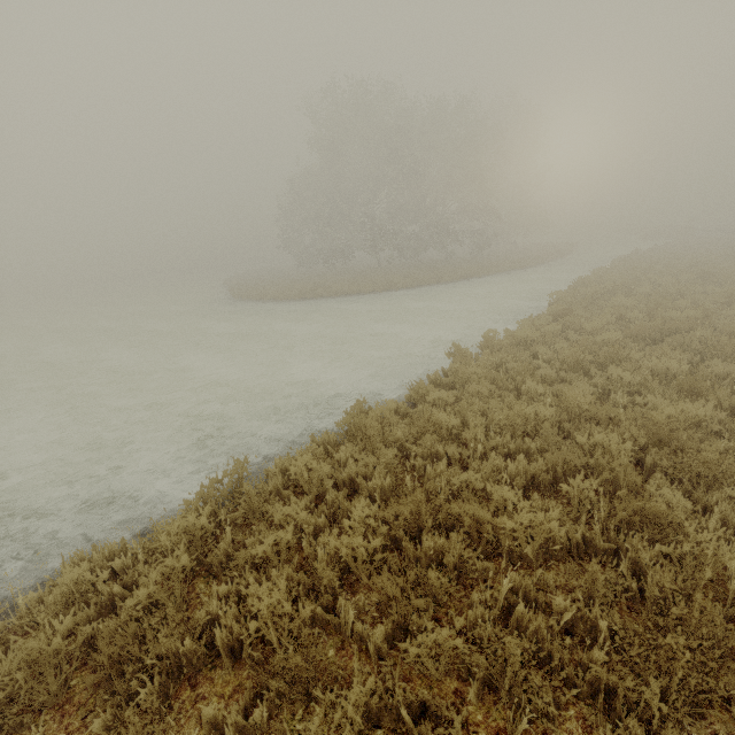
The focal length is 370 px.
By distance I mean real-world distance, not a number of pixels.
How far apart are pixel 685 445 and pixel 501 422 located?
2.24 m

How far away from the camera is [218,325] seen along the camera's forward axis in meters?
19.8

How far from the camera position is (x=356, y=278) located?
28953 mm

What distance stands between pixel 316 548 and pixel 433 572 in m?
1.26

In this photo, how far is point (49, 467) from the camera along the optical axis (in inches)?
288

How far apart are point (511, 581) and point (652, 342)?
9312 millimetres

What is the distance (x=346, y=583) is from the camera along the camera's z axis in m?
3.82

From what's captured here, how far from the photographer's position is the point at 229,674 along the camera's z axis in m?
3.10

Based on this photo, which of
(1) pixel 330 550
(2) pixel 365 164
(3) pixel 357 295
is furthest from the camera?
(2) pixel 365 164

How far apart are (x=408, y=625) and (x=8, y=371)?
61.9ft

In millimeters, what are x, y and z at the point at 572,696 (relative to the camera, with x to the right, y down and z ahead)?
(1526, 2450, 2736)

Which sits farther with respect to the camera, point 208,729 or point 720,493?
point 720,493

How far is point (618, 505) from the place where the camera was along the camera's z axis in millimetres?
3664

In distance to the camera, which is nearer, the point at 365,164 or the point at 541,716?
the point at 541,716

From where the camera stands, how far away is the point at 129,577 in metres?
3.88

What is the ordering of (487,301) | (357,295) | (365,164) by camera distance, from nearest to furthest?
1. (487,301)
2. (357,295)
3. (365,164)

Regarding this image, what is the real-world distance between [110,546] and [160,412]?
5850 mm

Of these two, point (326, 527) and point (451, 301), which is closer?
point (326, 527)

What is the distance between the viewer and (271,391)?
33.4ft
